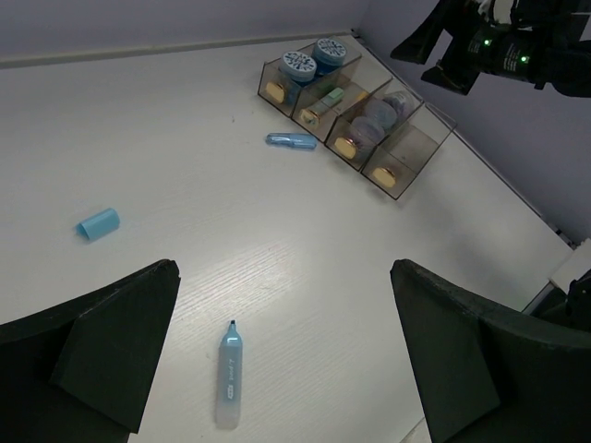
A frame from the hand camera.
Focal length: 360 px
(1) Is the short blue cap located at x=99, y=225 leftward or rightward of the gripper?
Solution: Left.
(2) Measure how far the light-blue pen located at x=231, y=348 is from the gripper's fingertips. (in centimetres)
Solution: 26.2cm.
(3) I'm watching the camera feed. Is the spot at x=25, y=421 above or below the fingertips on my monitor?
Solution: Below.
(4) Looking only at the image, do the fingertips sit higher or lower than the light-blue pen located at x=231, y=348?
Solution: Higher.
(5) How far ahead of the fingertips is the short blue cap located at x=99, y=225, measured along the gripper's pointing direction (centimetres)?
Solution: 17.6cm.
